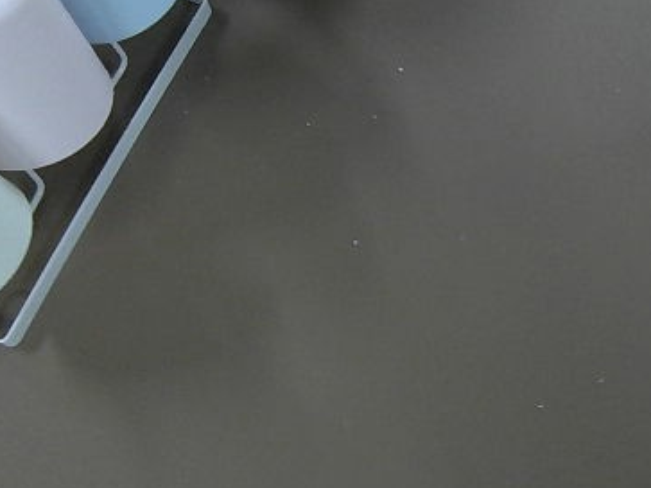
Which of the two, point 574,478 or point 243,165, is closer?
point 574,478

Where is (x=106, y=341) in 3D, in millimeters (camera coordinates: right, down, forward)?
(-115, 52, 462)

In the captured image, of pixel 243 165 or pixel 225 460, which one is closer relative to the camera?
pixel 225 460

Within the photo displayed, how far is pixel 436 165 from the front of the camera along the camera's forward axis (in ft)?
1.563

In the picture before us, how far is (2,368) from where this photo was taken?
0.463 metres

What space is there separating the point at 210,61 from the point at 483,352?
23.5 cm

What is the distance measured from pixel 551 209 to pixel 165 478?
0.823 ft

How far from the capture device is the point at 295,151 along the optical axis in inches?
19.12

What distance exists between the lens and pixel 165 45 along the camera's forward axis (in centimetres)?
51.1

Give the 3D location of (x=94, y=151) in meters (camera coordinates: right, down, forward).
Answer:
(-0.131, -0.053, 0.493)

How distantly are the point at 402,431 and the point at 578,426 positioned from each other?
9.2 centimetres

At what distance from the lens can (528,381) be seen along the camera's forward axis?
1.436 feet

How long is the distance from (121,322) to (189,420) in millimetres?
66

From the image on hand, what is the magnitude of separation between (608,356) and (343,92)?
21.4 cm

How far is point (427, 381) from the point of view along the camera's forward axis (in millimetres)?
442

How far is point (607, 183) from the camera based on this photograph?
0.465m

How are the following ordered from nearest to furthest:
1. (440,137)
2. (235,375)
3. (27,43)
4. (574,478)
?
1. (27,43)
2. (574,478)
3. (235,375)
4. (440,137)

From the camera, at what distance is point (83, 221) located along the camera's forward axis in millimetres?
482

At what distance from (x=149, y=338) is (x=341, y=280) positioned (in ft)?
0.348

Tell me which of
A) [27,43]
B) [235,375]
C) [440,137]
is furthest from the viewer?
[440,137]

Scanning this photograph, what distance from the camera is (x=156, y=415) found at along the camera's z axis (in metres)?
0.449

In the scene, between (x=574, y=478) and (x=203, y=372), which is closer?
(x=574, y=478)

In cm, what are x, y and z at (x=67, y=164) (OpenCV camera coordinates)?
(-14.6, -4.6, 49.3)
